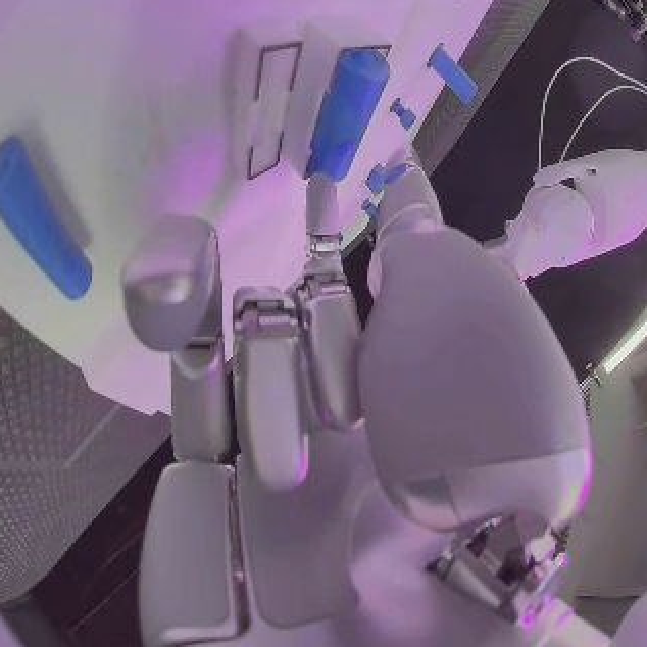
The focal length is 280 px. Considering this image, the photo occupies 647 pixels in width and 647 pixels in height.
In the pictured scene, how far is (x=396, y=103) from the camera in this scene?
0.598 feet

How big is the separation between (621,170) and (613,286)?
2.804ft

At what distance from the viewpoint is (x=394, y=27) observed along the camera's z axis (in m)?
0.12

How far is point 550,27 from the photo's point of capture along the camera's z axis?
31.9 cm

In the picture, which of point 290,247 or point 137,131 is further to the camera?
point 290,247

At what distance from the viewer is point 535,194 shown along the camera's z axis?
0.25 m

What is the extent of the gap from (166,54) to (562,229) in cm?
37.6

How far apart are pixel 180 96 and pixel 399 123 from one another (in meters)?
0.22

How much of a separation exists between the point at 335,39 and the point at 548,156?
747 mm

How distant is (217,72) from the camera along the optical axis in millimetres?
79

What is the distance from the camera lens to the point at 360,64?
91 millimetres

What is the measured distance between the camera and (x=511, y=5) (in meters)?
0.19

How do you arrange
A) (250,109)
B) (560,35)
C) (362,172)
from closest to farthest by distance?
(250,109)
(362,172)
(560,35)

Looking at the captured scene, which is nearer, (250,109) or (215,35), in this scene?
(215,35)

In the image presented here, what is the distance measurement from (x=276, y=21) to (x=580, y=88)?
75.7 centimetres

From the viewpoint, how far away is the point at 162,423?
334 mm

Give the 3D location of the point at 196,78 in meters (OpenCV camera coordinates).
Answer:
(-0.048, -0.064, 0.076)

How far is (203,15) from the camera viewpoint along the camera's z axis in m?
0.06

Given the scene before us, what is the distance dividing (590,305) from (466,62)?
3.275 ft

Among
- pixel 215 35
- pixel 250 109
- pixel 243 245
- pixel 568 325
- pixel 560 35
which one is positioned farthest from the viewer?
pixel 568 325

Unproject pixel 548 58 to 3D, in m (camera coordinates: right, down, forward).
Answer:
(0.516, -0.487, 0.364)

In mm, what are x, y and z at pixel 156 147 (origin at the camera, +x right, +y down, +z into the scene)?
(-65, -48, 85)
